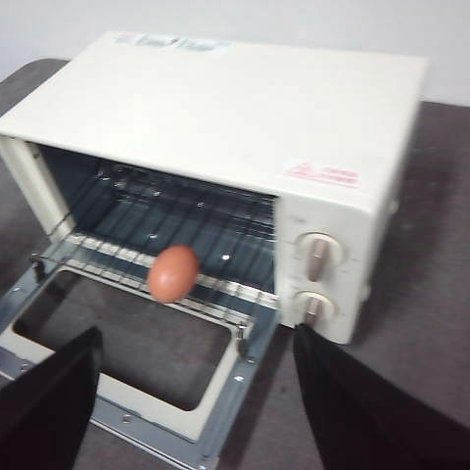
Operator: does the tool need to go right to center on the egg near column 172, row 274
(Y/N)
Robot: N
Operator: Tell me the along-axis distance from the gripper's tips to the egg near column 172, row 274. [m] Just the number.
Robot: 0.264
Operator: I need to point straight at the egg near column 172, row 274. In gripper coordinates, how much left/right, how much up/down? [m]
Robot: 0.023 to the left, 0.112 down
